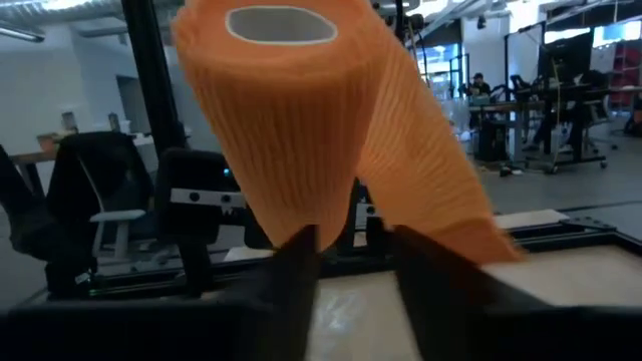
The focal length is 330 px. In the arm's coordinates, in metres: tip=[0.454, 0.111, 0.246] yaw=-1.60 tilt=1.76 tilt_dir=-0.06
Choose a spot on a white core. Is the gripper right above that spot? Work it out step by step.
White core: at (281, 24)
Where the gripper would land: (355, 236)
Offset right in the image: about -0.012 m
Offset up in the image: about -0.022 m, ignoring height (the point only appears above the landing spot because of the viewpoint)
Image right, in the arm's axes = (cos(yaw), sin(yaw)) = (cos(-1.60), sin(-1.60)) = (-0.029, -1.000)
Image up, in the arm's axes = (-sin(yaw), cos(yaw)) = (1.000, -0.029)
Move = offset right * image right + offset up * image up = -0.012 * (-0.029, -1.000) + (-0.022) * (1.000, -0.029) = (-0.022, 0.013) m
New position = tip + move = (0.454, 0.111) + (-0.022, 0.013) = (0.432, 0.124) m
Length of the move = sqrt((-0.022)^2 + 0.013^2) = 0.026 m
Lined up (within 0.02 m)? 0.026 >= 0.02, so no
